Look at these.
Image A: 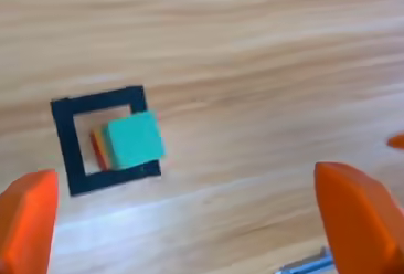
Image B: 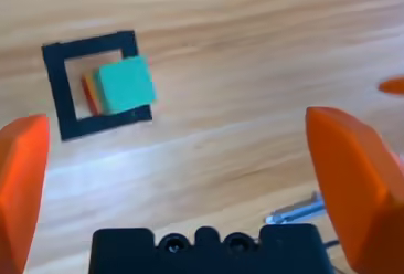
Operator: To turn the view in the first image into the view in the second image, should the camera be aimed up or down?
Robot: down
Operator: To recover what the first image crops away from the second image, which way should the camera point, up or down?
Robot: down
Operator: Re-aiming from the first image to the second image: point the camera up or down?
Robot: down
